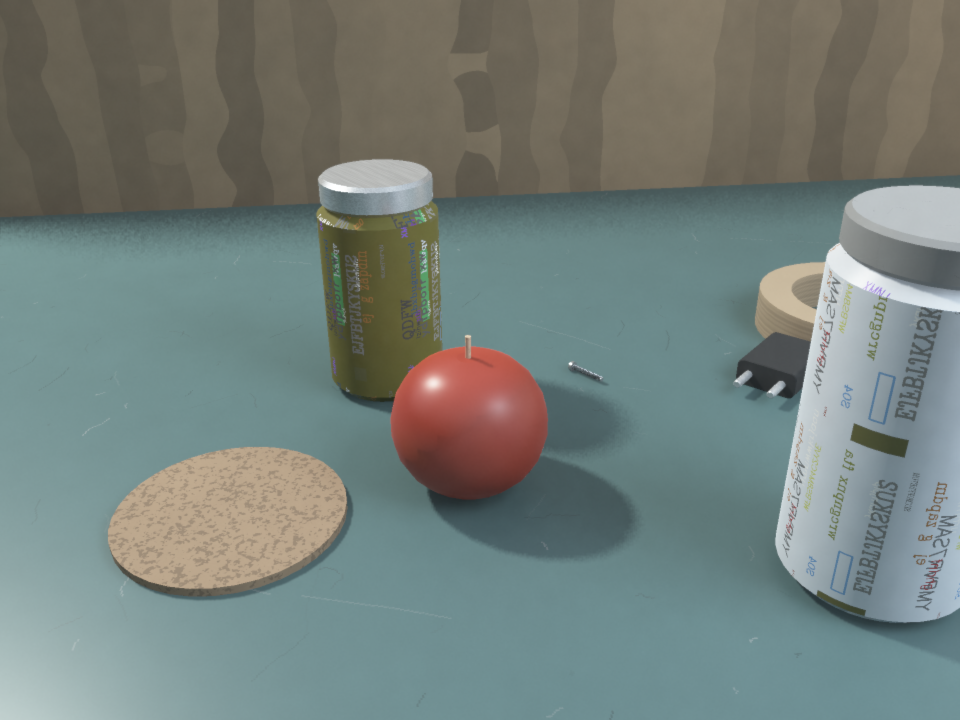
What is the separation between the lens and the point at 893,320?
279 millimetres

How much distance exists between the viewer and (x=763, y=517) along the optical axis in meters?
0.389

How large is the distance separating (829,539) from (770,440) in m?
0.125

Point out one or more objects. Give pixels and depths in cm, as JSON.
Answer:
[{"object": "plug", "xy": [775, 366], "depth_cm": 48.2}]

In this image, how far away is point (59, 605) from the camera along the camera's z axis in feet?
1.127

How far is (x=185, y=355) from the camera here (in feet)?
1.754

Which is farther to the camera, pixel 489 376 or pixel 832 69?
pixel 832 69

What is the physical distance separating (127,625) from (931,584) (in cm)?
29.6

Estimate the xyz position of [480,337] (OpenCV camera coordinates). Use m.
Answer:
(0.000, -0.014, 0.554)

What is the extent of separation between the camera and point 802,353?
0.496 m

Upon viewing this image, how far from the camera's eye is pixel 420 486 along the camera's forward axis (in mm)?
412

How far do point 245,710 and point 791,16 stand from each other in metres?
0.735

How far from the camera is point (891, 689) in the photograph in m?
0.304

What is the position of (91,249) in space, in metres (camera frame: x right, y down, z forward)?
(-0.309, -0.088, 0.702)

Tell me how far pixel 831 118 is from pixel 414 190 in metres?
0.556

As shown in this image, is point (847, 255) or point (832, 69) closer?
point (847, 255)

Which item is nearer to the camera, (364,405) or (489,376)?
(489,376)

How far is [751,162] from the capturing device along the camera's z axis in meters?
0.840
